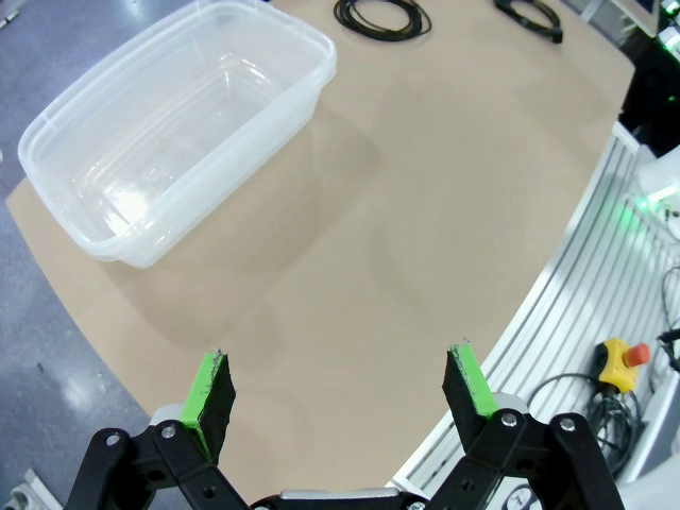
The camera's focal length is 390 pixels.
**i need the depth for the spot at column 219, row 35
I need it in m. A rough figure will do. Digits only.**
0.43

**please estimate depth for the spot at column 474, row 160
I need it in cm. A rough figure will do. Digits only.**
49

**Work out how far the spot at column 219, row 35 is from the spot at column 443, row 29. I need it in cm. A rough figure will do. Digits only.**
39

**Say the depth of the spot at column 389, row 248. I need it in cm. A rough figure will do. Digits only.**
43

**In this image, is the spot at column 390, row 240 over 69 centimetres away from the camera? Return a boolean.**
False

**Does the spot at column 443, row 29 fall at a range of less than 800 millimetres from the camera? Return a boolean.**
True

